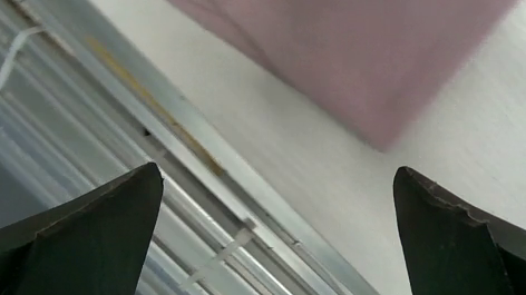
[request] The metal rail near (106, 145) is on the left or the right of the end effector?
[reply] Left
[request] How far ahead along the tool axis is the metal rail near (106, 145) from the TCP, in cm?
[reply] 7.4 centimetres
